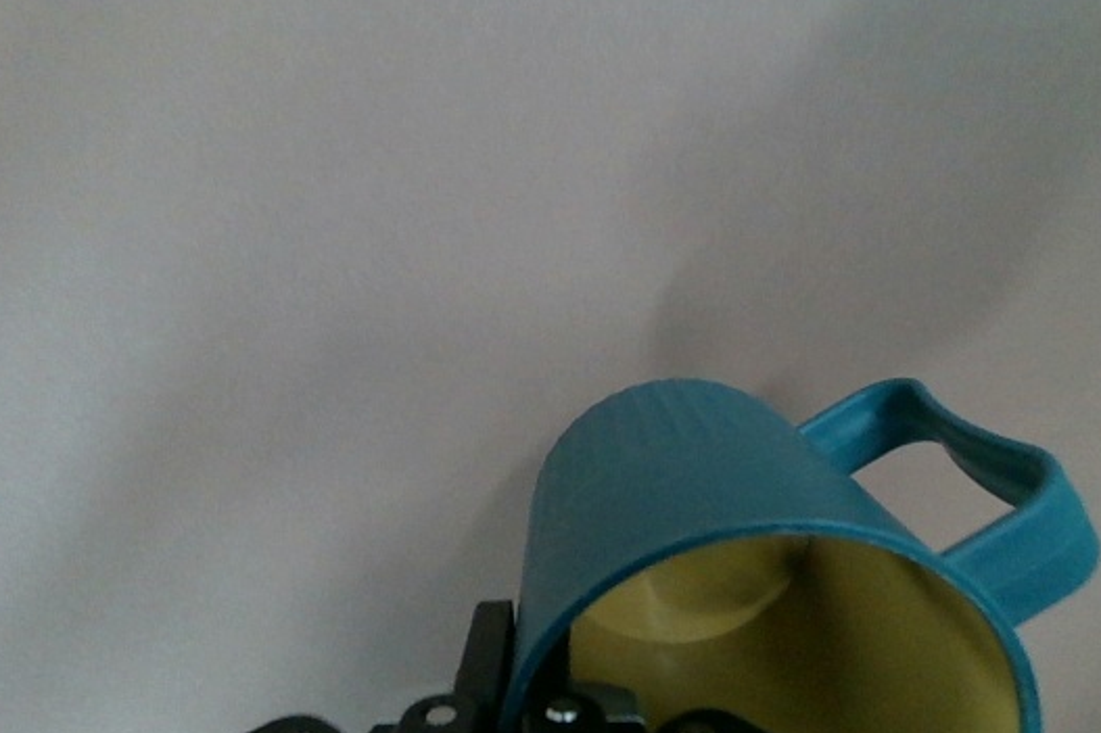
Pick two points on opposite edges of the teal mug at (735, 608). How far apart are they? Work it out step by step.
Actual size ≈ 9.2 cm
Endpoints: (521, 605), (1033, 614)
Size in pixels = √((1033 - 521)² + (614 - 605)²) = 512 px
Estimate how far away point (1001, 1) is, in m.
0.255
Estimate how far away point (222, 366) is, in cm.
28.3
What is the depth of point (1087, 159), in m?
0.271
